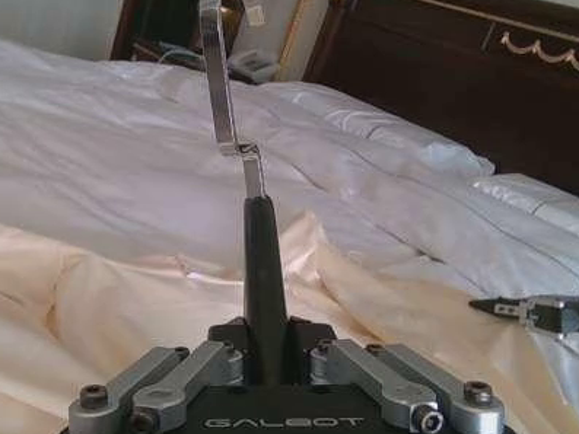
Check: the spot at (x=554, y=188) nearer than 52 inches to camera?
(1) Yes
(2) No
(2)
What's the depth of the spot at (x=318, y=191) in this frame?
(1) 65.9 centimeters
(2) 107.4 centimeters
(2)
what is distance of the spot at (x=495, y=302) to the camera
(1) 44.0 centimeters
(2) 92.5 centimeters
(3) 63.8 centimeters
(3)
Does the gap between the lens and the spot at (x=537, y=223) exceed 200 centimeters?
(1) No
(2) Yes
(1)
